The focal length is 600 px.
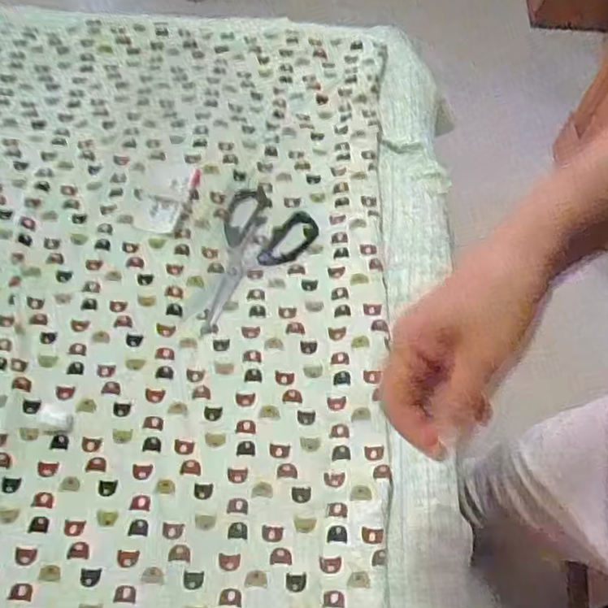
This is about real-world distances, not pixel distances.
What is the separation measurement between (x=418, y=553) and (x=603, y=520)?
0.513 feet

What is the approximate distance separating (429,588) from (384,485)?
0.09 m

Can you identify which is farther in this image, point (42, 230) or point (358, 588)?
point (42, 230)

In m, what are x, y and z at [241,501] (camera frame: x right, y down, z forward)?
(-0.055, 0.175, 0.532)

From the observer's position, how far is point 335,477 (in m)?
0.55

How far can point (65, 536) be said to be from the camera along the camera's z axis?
51.2cm

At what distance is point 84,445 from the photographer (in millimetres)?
550

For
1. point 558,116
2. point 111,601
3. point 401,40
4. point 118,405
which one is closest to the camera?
point 111,601

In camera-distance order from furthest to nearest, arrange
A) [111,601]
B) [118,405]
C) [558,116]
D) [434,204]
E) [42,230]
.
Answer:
[558,116], [434,204], [42,230], [118,405], [111,601]

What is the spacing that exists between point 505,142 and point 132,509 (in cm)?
155.0

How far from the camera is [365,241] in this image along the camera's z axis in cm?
65.7

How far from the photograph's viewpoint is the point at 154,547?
510 millimetres

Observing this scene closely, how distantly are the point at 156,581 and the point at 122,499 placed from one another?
7.6 centimetres

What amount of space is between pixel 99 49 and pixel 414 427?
70.4 centimetres

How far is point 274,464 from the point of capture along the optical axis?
0.55m

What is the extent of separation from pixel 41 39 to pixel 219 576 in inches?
27.79

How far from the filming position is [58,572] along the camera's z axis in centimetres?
49.9

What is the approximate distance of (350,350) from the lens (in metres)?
0.60

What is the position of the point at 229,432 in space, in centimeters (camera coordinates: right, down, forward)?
(-6.9, 12.0, 56.1)

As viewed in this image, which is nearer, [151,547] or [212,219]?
[151,547]

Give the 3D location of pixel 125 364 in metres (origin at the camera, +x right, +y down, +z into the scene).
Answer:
(-0.175, 0.059, 0.589)

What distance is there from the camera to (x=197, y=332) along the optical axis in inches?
24.23

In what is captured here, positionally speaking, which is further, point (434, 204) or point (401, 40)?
point (401, 40)
